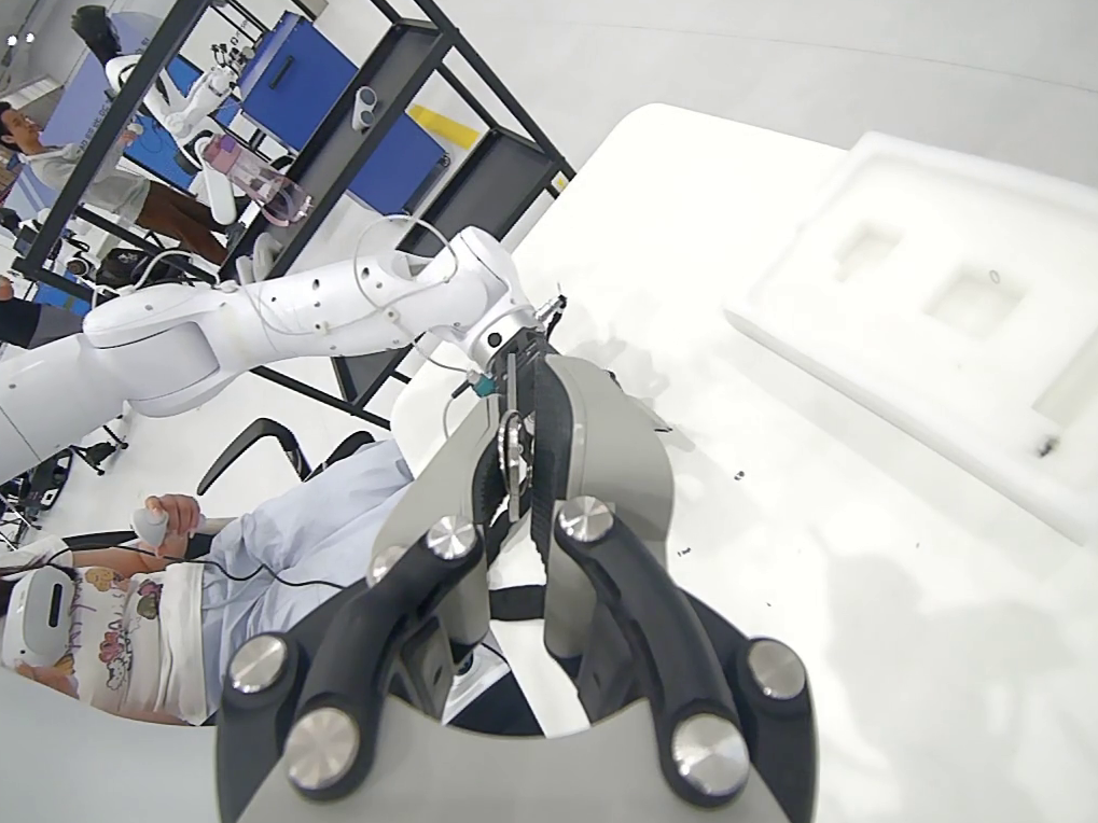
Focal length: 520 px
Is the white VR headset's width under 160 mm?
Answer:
Yes.
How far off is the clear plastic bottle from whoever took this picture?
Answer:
~1065 mm.
